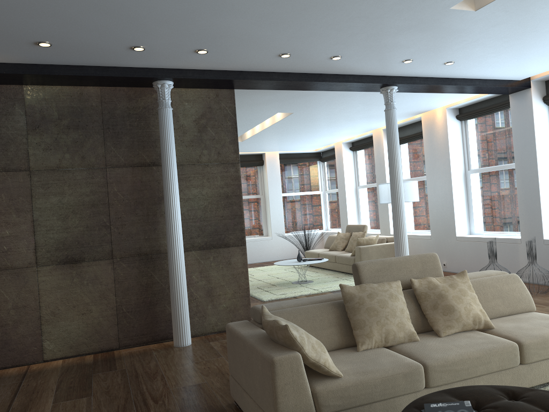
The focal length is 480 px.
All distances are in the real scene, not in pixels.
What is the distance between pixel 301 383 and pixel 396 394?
64 centimetres

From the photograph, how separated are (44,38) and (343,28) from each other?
259 cm

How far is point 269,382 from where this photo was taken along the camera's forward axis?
2660 mm

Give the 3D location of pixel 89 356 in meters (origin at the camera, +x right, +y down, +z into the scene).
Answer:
(-1.97, 1.60, 5.06)

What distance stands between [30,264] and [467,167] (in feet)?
23.8

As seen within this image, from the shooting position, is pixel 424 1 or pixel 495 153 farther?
pixel 495 153

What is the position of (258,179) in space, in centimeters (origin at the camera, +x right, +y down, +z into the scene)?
(-45, -73, 1343)

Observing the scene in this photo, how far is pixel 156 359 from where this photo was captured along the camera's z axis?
4.77 meters

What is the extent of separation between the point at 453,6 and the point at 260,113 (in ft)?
13.7

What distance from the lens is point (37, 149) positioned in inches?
197

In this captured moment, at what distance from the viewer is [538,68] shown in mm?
6277

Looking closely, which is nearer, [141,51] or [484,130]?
[141,51]

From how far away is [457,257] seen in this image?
8604mm

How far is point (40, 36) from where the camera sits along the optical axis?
3.98 meters

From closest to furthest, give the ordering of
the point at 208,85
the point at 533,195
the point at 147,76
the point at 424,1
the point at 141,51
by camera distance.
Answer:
the point at 424,1
the point at 141,51
the point at 147,76
the point at 208,85
the point at 533,195

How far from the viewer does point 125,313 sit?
5.25 metres

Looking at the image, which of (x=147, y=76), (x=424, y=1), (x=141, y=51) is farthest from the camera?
(x=147, y=76)

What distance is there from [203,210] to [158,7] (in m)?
2.54

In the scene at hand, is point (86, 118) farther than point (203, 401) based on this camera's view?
Yes

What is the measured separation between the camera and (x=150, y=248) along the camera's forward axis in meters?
5.37

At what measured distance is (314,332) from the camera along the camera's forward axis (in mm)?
3305

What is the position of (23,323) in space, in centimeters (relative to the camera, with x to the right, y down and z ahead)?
(-259, 121, 490)

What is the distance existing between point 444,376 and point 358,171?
9.53 meters
